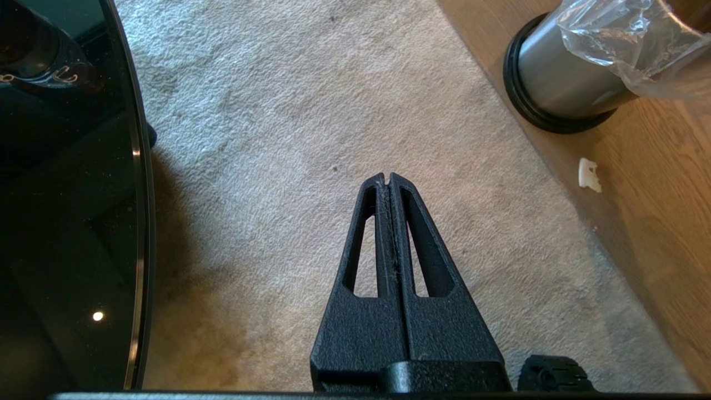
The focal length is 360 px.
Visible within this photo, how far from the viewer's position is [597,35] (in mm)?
367

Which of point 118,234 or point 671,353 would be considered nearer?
point 118,234

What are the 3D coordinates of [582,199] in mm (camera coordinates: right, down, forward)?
(426, -15, 673)

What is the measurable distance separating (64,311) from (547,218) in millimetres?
697

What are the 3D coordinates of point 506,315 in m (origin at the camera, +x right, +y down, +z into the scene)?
(0.274, 0.196, 0.654)

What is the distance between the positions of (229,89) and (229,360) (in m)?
0.487

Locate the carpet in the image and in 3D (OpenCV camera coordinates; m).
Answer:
(311, 111), at (-0.080, -0.175, 0.669)

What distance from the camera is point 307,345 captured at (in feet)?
2.098

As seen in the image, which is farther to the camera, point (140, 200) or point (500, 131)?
point (500, 131)

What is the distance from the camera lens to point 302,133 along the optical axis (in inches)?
26.20

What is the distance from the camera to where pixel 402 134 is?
671mm

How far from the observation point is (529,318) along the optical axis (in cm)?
65.5

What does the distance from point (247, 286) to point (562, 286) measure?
57.2 cm

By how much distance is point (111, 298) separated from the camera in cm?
21.3

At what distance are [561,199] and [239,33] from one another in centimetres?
67.5

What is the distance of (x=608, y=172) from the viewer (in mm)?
677

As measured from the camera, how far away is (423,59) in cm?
68.1
